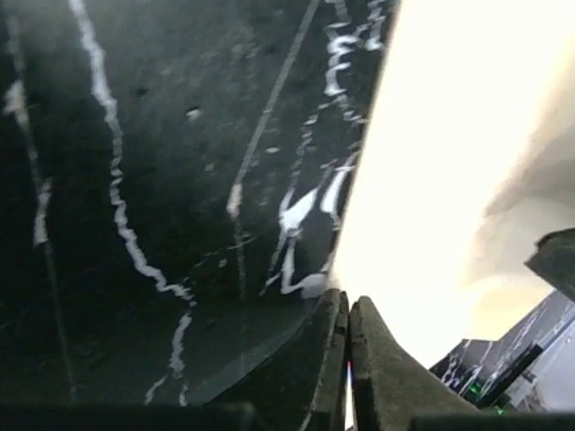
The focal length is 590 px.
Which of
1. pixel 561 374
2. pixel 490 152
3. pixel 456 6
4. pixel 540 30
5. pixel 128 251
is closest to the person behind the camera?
pixel 128 251

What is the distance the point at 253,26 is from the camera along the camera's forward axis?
85mm

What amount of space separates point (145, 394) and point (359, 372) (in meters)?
0.050

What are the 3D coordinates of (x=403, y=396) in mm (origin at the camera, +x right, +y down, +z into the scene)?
(16, 25, 80)

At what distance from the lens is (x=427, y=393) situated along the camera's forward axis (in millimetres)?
82

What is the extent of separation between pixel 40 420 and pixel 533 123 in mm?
152

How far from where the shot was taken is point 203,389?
136 millimetres

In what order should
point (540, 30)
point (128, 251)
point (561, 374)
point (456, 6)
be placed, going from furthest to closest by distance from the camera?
point (561, 374), point (540, 30), point (456, 6), point (128, 251)

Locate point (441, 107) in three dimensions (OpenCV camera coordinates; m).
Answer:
(0.035, -0.024, 0.131)

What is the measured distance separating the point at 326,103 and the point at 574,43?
0.264 ft

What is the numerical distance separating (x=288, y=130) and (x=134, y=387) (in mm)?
57

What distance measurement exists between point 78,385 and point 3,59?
0.060m

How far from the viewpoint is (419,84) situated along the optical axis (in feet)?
0.398

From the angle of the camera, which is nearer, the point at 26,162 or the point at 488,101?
the point at 26,162

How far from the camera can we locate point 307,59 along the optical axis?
97 millimetres

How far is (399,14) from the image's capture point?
10.6 centimetres

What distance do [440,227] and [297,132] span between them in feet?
0.247

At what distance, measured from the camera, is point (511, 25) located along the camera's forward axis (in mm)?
128

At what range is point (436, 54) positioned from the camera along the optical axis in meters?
0.119

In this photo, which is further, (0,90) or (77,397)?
(77,397)

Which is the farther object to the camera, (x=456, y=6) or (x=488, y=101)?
(x=488, y=101)

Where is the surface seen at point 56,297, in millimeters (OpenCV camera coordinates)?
(-33, 12, 90)

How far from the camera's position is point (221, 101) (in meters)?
0.089
